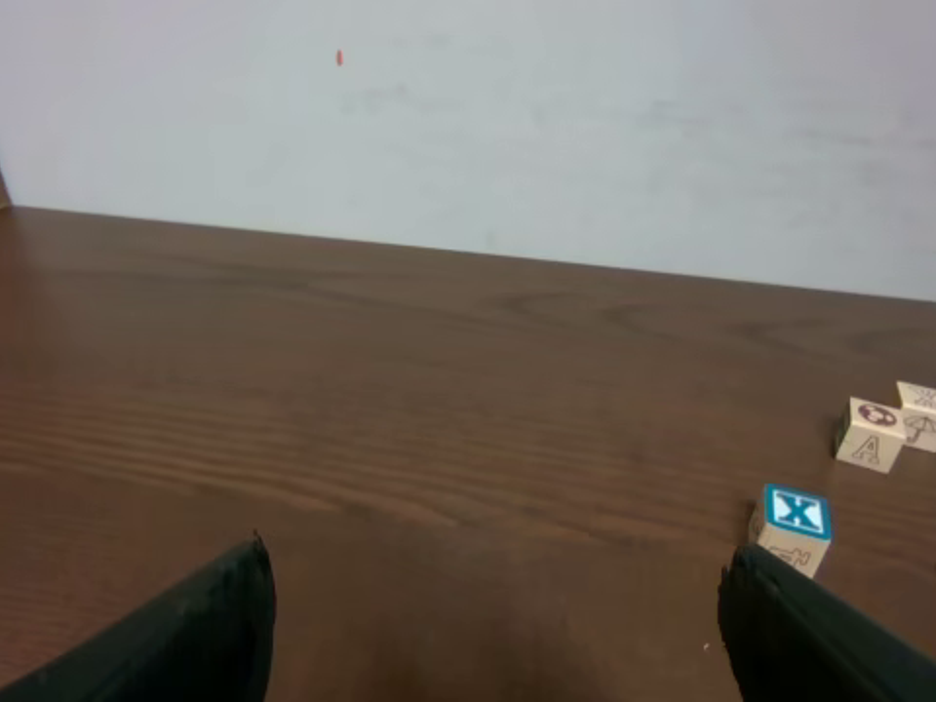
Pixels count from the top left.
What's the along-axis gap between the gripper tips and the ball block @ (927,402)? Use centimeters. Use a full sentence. In the pointing direction, the distance still to close between the jaws and the ball block @ (927,402) is 26.8 centimeters.
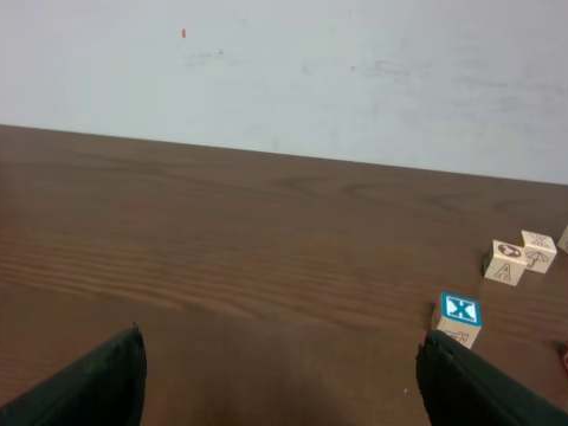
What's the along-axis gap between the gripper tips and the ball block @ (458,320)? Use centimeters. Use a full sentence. In the pointing direction, the distance still to close between the jaws and the ball block @ (458,320) is 15.6 centimeters.
